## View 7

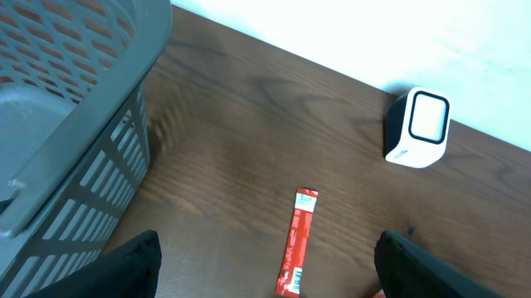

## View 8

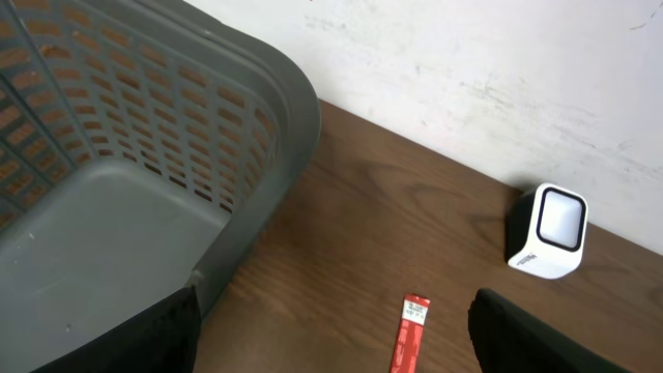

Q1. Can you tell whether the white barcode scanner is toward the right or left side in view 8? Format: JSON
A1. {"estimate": "right"}

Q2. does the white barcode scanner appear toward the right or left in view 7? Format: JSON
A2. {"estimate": "right"}

